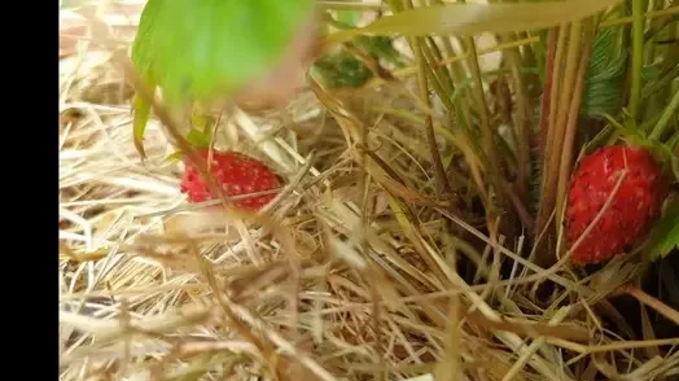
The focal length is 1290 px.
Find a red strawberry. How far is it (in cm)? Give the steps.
Pixel: (623, 204)
Opposite edges: (579, 263), (642, 148)
Size in pixels = √((642 - 579)² + (263 - 148)²) = 131 px
Actual size ≈ 2.1 cm
Distance = focal length × actual size / size in pixels = 1290 × 2.1 / 131 = 20.7 cm
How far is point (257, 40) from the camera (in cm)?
17.6
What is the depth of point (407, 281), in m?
0.22
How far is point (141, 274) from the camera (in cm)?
24.6
